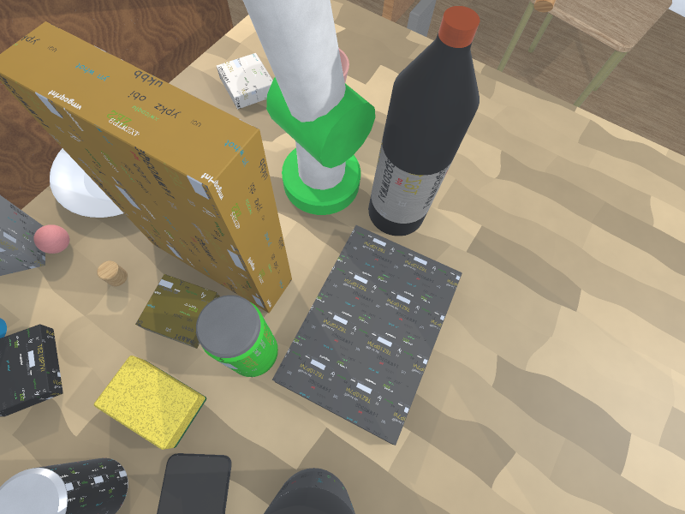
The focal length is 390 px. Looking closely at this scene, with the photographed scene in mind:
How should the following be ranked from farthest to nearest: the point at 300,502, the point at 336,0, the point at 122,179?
the point at 336,0 → the point at 122,179 → the point at 300,502

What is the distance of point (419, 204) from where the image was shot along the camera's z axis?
19.84 inches

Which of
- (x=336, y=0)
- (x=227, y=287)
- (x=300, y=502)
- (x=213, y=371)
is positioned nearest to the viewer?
(x=300, y=502)

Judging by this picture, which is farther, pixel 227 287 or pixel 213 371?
pixel 227 287

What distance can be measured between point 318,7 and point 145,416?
1.468 ft

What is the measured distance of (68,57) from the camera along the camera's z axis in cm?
28.8

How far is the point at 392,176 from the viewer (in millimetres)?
465

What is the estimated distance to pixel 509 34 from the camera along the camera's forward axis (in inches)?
82.68

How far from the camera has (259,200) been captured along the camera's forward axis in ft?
1.074

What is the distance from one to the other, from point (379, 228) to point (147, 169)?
361 millimetres

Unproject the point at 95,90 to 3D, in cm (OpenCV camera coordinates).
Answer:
(-17.7, -11.9, 27.7)

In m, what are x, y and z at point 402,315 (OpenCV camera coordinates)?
(0.078, 0.077, 0.508)

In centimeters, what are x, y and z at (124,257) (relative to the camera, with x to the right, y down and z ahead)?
(-31.1, 0.1, 55.1)

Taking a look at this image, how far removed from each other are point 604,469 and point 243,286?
49.1cm

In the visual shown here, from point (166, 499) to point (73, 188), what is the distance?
17.76 inches

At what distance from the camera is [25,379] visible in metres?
0.455

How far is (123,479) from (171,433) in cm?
7.6

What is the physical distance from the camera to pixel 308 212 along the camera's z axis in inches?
23.05

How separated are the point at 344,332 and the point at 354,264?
96 millimetres

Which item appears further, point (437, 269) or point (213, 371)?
point (437, 269)

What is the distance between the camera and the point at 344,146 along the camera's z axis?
473 millimetres

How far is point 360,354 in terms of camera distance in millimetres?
486

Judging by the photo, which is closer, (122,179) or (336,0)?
(122,179)
